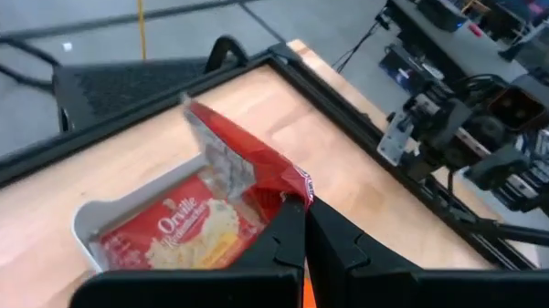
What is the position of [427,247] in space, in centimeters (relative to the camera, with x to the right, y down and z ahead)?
(26.2, 16.0, 50.4)

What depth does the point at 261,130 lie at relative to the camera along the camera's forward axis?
1.594ft

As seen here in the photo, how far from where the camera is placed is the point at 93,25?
1627 mm

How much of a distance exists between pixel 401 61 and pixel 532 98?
3.19 meters

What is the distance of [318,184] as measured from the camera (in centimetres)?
47.4

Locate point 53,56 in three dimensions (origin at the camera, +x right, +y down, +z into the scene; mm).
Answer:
(-1054, -464, 1390)

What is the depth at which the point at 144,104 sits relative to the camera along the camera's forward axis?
39.2 centimetres

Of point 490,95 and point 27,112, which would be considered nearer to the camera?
point 490,95

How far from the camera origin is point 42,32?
1.45m

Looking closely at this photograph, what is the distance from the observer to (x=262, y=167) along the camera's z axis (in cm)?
12.7

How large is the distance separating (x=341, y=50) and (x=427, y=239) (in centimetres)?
264.8

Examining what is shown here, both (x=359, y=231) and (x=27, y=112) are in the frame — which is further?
(x=27, y=112)

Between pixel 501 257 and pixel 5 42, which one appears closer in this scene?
pixel 501 257

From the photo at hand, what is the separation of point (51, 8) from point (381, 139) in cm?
186.2

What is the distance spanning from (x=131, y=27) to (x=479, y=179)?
195.2 cm

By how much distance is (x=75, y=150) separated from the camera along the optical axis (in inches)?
12.90

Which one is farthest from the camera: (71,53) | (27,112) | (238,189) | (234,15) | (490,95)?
(234,15)

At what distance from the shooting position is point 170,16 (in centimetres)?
200.4

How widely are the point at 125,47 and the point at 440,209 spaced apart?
1.73 meters

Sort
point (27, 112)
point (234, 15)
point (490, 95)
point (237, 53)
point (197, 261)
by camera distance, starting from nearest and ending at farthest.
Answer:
point (197, 261) < point (490, 95) < point (237, 53) < point (27, 112) < point (234, 15)

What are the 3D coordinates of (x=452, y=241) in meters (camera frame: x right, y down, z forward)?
(0.330, 0.162, 0.545)

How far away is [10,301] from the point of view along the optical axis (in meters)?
0.24

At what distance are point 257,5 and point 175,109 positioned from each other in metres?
2.56
